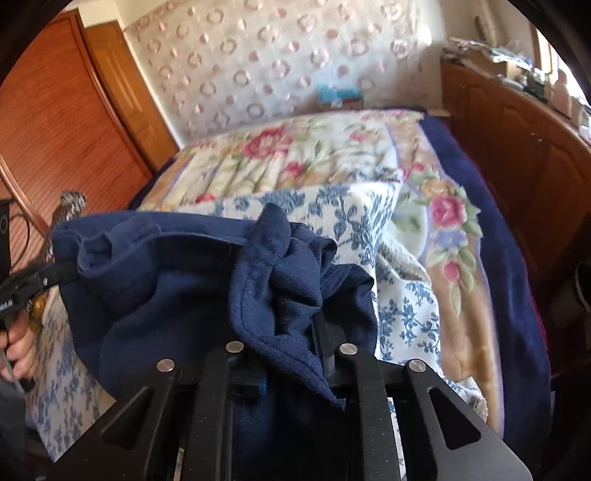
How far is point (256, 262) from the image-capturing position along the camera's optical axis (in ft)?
0.311

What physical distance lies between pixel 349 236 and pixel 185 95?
218.8cm

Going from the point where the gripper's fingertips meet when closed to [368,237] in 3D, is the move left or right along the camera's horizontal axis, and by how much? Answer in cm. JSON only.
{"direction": "right", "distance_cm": 5.9}

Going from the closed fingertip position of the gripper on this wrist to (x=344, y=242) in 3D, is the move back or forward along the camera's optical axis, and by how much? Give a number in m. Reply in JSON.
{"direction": "forward", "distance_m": 0.041}

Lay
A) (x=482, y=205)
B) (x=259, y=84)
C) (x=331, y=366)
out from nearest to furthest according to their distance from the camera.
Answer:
1. (x=331, y=366)
2. (x=482, y=205)
3. (x=259, y=84)

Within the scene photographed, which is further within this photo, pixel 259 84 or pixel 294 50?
pixel 259 84

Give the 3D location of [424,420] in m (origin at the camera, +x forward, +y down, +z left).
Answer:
(0.040, 0.047, -0.037)

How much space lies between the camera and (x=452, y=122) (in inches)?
48.10

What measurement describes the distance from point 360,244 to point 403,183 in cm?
52.6

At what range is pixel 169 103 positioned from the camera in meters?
1.646

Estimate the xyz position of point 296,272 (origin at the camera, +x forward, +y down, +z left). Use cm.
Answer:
(9.9, 1.2, -0.3)

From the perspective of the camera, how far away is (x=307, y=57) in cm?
127.5

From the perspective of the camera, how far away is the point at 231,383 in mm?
61

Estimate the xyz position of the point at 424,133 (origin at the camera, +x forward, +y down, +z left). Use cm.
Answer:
(73.8, -46.5, -56.0)

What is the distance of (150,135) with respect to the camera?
5.407 feet

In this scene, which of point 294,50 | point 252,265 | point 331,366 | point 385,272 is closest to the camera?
point 331,366

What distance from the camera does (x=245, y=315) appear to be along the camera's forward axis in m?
0.081

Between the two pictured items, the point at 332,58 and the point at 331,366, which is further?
the point at 332,58

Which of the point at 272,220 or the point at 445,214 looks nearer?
the point at 272,220

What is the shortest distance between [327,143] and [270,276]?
34.34 inches

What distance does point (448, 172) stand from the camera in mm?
556

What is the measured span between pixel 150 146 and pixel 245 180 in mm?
1558

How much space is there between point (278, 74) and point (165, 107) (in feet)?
3.764

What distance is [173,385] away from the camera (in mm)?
54

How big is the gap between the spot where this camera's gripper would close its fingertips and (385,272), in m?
0.294

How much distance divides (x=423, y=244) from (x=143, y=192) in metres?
1.197

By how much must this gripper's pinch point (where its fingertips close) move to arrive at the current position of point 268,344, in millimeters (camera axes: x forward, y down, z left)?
(-55, -2, 8)
